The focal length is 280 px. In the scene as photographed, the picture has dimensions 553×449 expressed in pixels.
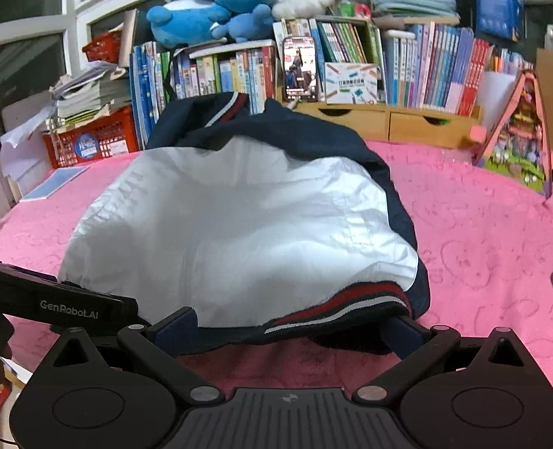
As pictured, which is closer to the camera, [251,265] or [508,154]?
[251,265]

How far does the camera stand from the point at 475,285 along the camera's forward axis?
0.23 metres

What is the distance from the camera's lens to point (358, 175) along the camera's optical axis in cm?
35.0

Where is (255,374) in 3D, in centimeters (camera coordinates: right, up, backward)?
(-1.6, -10.4, -18.0)

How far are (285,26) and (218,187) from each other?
456 mm

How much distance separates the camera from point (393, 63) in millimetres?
526

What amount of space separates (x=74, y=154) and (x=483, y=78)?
3.598 feet

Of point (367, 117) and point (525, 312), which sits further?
point (367, 117)

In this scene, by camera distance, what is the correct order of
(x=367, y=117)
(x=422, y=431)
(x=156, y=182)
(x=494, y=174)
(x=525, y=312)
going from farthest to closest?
1. (x=367, y=117)
2. (x=494, y=174)
3. (x=156, y=182)
4. (x=525, y=312)
5. (x=422, y=431)

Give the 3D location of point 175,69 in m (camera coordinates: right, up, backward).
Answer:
(-0.246, 0.375, -0.586)

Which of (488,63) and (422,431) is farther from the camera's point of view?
(488,63)

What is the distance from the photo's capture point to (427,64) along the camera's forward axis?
51.4cm

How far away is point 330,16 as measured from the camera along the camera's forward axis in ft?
1.73

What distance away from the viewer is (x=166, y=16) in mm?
490

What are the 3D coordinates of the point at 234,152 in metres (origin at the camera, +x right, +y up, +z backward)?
(-0.061, 0.104, -0.402)

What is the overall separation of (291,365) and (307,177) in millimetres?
245

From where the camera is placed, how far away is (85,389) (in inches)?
1.85

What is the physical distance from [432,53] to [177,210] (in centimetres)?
62.9

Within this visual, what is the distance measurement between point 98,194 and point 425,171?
0.61m

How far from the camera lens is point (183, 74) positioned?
0.59 metres

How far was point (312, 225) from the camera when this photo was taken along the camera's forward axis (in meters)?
0.24

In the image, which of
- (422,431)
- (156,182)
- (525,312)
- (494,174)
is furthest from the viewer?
(494,174)

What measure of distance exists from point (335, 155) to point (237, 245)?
243 mm
